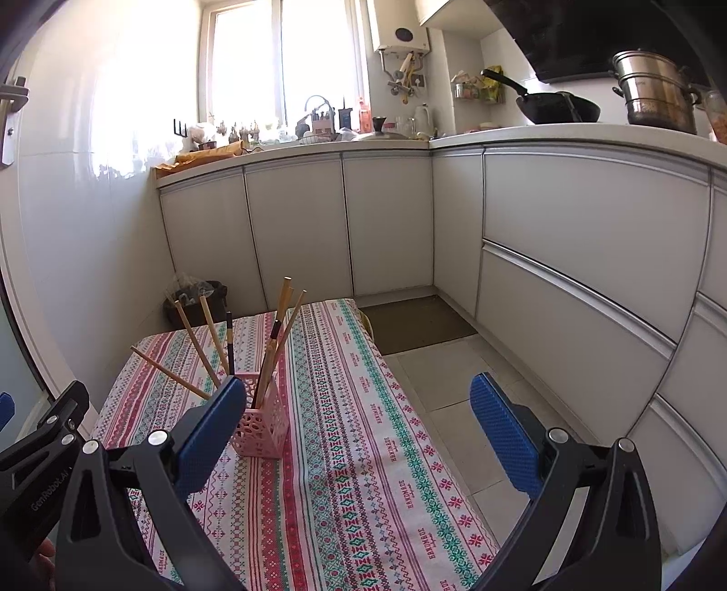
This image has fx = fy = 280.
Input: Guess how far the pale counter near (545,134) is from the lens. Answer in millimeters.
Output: 469 mm.
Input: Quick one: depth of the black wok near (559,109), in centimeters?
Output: 53.9 cm.
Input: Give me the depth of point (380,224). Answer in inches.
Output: 46.8 in.
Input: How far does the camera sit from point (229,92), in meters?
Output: 1.293 m.
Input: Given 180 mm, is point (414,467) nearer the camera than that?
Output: No.
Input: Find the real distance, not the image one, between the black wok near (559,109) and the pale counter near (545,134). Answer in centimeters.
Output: 26.7 cm.
